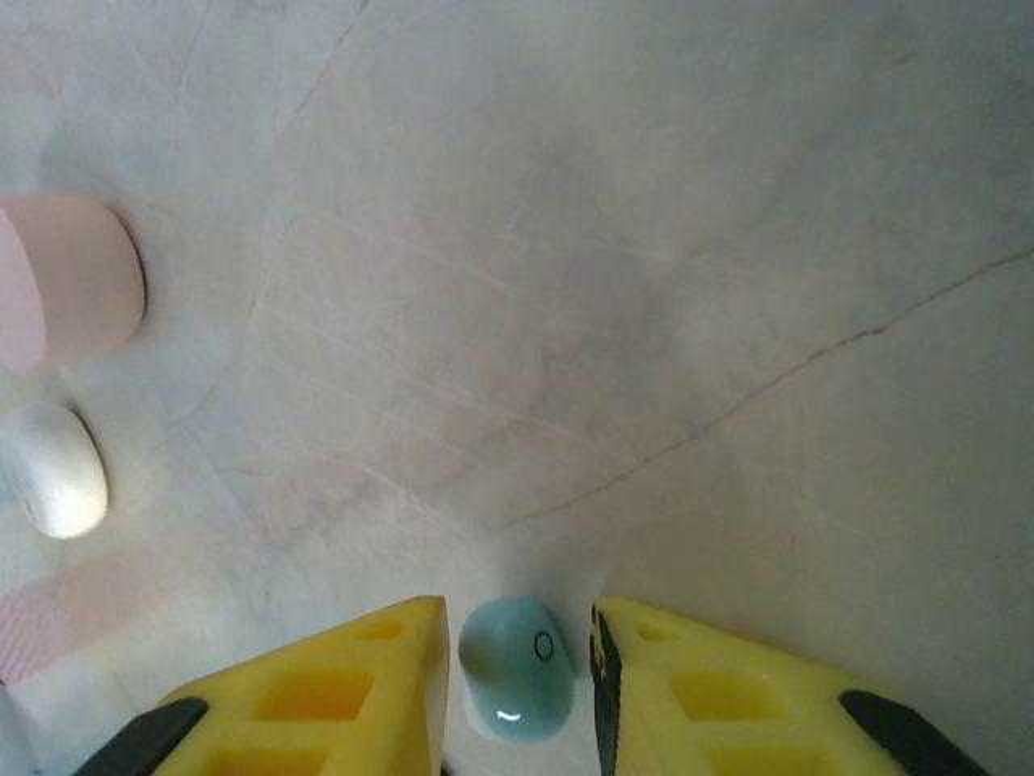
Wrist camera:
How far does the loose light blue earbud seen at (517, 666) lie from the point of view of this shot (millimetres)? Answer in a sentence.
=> Measured from the camera, the loose light blue earbud seen at (517, 666) is 91 millimetres away.
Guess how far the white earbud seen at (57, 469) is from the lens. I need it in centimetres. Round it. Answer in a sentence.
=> From where the picture was taken, the white earbud seen at (57, 469) is about 21 centimetres away.
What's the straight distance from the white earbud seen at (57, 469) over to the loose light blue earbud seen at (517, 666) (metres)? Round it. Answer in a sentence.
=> The Euclidean distance from the white earbud seen at (57, 469) to the loose light blue earbud seen at (517, 666) measures 0.19 metres.
